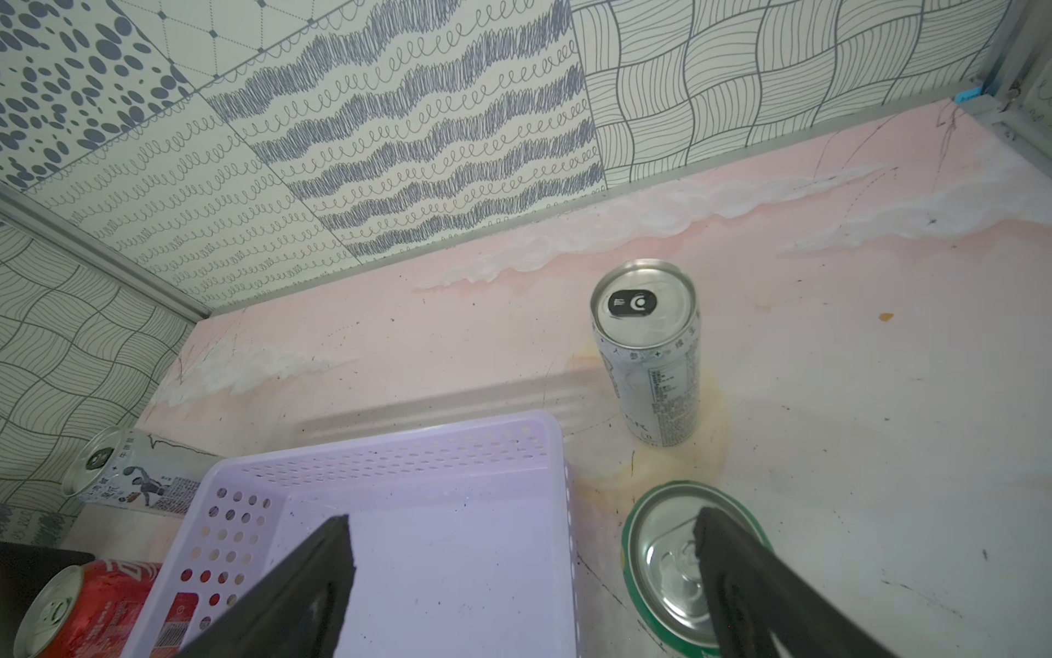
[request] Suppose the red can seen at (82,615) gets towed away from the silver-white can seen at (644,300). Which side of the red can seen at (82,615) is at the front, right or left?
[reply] Left.
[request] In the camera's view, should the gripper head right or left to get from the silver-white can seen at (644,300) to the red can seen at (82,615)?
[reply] Left.
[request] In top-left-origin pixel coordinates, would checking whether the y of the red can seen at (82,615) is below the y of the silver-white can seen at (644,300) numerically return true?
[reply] No.
